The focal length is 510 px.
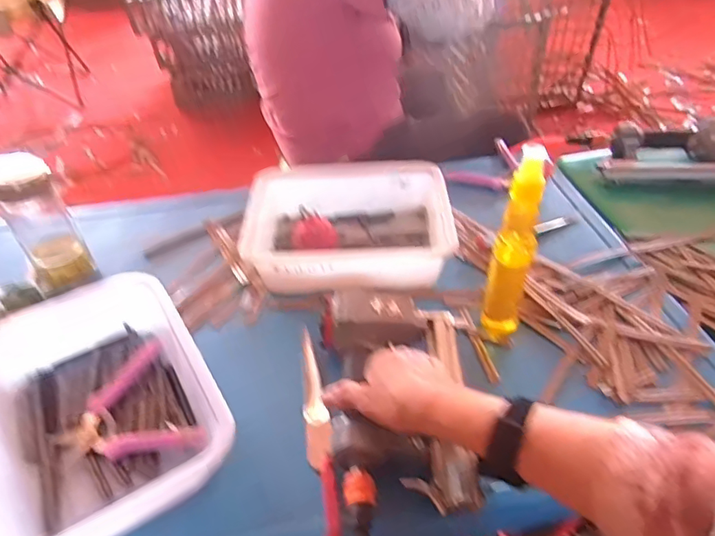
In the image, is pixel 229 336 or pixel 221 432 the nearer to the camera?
pixel 221 432

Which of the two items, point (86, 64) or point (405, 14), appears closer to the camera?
point (405, 14)

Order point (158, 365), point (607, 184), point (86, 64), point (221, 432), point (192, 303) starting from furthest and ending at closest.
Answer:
1. point (86, 64)
2. point (607, 184)
3. point (192, 303)
4. point (158, 365)
5. point (221, 432)

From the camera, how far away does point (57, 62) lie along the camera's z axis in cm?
228.1

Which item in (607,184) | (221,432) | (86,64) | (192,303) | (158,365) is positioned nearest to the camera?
(221,432)

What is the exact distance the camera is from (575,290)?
2.111ft

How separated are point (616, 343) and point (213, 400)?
1.448ft

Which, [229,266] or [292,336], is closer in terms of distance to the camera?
[292,336]

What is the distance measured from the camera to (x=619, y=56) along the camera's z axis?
76.84 inches

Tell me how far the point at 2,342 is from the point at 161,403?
219mm

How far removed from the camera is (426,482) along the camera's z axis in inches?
17.88

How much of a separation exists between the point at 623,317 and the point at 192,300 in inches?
20.82

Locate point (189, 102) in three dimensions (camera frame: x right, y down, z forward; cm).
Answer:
(-66.8, -65.9, 203.5)

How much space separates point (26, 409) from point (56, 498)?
4.60 inches

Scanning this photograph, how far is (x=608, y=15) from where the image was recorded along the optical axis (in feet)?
6.02

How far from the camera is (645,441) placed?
33.9cm

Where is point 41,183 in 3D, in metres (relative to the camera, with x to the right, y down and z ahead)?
(-0.374, -0.100, 0.607)

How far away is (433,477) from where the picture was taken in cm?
45.6

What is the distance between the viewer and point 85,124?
194.2 cm

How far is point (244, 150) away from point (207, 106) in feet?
1.40

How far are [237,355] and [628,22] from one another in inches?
76.25

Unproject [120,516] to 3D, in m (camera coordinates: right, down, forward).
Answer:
(-0.208, 0.219, 0.451)

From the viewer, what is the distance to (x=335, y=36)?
91.8 cm
